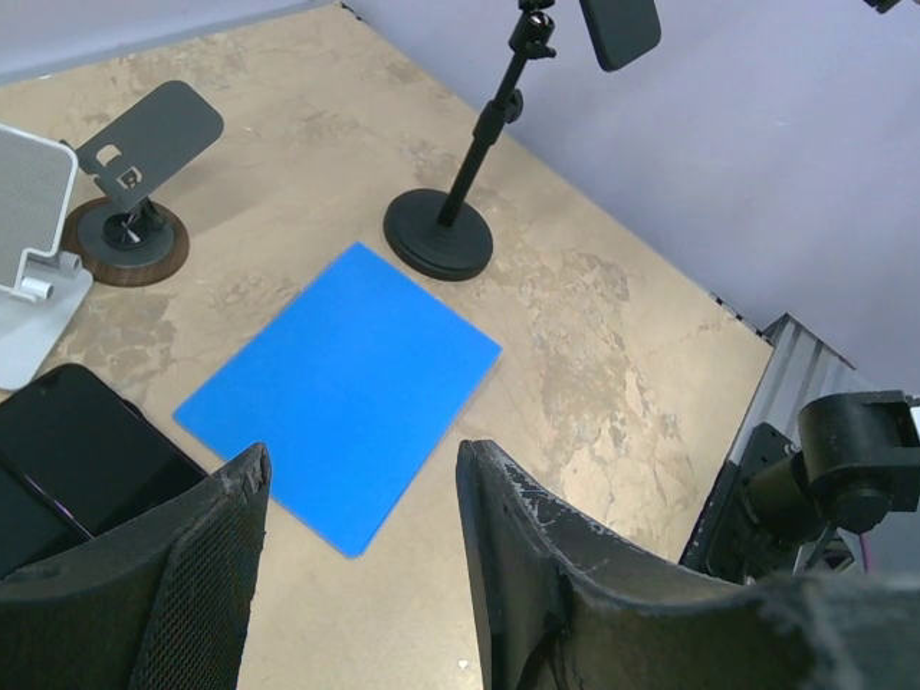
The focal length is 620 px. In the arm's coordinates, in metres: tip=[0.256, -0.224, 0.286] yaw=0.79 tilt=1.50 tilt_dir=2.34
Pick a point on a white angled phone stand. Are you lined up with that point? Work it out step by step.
White angled phone stand: pixel (16, 168)
Where the gripper would land if it went straight down: (251, 675)
Error right in the picture ≈ -0.188 m
Error up in the picture ≈ 0.241 m
Picture right, in the arm's axes = (cos(yaw), sin(yaw)) = (cos(0.79), sin(0.79)) = (0.704, 0.710)
Picture up, in the arm's axes = (-sin(yaw), cos(yaw)) = (-0.710, 0.704)
Move = error right * picture right + error up * picture up = -0.188 * (0.704, 0.710) + 0.241 * (-0.710, 0.704) = (-0.303, 0.036) m
New position = tip + move = (0.256, -0.224) + (-0.303, 0.036) = (-0.047, -0.188) m
Length of the move = sqrt((-0.303)^2 + 0.036^2) = 0.305 m
Lined up (within 0.02 m)? 0.305 >= 0.02, so no
